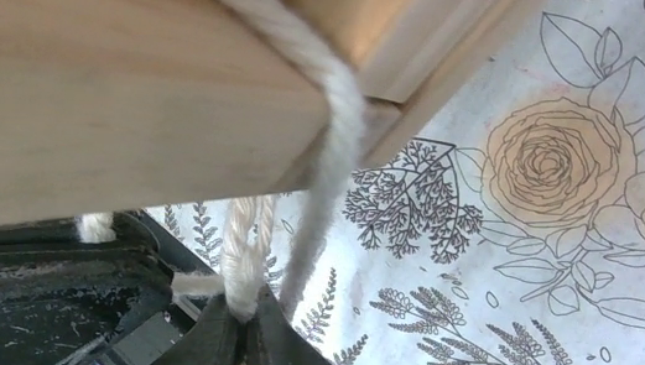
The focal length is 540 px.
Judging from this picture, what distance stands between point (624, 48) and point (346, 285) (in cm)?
11.4

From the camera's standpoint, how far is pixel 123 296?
0.089 metres

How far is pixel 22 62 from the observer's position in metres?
0.031

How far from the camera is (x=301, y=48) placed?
6.3 centimetres

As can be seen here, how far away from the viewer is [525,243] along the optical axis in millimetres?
177

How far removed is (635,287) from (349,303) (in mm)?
91

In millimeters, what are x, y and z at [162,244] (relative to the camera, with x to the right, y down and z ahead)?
(-78, 30, 253)

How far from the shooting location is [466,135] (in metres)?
0.184

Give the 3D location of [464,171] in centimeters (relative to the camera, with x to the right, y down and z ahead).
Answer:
(4.6, -0.3, 18.4)

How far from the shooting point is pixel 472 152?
18.3 centimetres

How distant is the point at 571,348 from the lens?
17.2cm

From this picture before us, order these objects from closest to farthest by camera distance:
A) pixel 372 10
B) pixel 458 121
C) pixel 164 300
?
1. pixel 372 10
2. pixel 164 300
3. pixel 458 121

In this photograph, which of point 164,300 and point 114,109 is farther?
point 164,300

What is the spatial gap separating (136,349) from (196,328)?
187mm

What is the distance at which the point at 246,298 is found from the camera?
114mm

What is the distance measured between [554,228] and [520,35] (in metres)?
0.059

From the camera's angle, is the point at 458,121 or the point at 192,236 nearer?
the point at 458,121

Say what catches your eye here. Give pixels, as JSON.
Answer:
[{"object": "strand", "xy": [337, 136]}]
